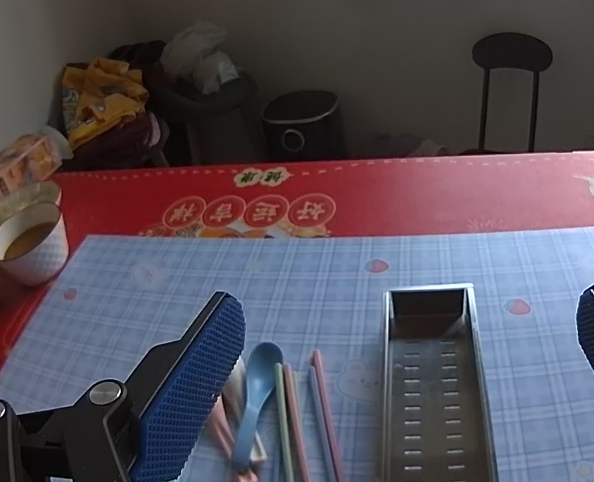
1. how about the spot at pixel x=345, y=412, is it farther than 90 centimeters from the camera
No.
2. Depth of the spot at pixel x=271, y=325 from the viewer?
52 centimeters.
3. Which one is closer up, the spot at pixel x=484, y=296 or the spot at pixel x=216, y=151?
The spot at pixel x=484, y=296.
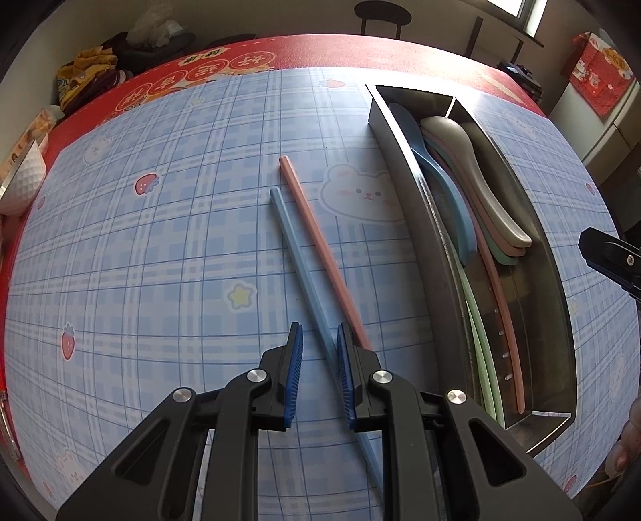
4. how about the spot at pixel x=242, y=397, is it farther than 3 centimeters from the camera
Yes.
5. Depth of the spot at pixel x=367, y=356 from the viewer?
9 centimeters.
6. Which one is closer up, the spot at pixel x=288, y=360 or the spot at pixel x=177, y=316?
The spot at pixel x=288, y=360.
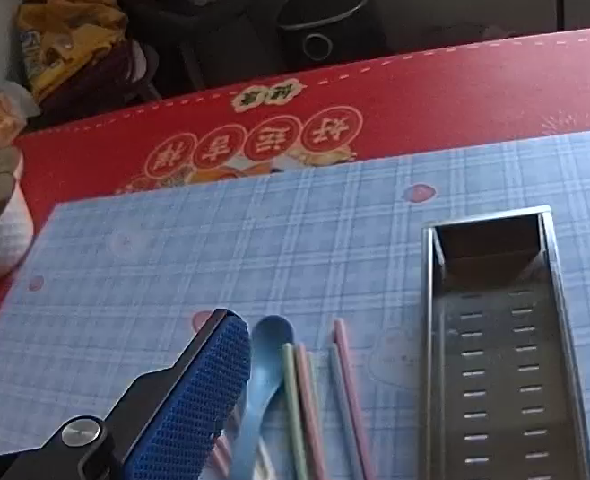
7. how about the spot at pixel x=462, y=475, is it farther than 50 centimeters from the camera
No.
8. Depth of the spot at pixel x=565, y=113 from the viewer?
49 centimeters.
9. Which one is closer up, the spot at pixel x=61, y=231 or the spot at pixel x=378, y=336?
The spot at pixel x=378, y=336.
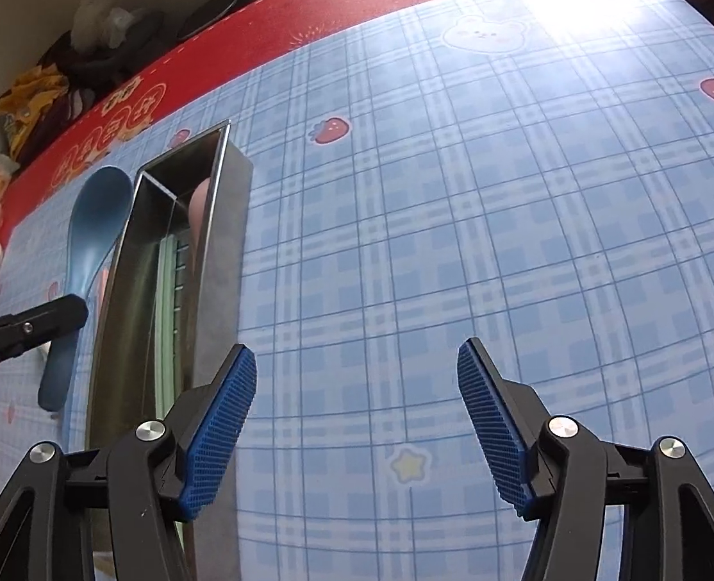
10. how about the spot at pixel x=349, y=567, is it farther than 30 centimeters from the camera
No.
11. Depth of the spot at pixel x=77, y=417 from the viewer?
25 centimeters.
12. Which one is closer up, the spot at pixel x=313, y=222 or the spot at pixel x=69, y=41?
The spot at pixel x=313, y=222.
